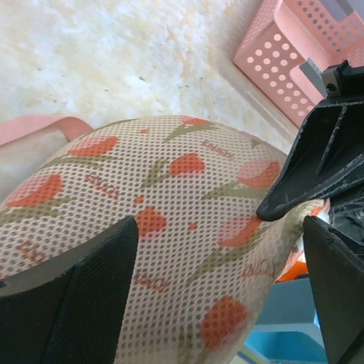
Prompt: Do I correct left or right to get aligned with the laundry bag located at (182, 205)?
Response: left

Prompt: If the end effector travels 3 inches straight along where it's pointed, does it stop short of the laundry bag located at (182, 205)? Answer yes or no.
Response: no

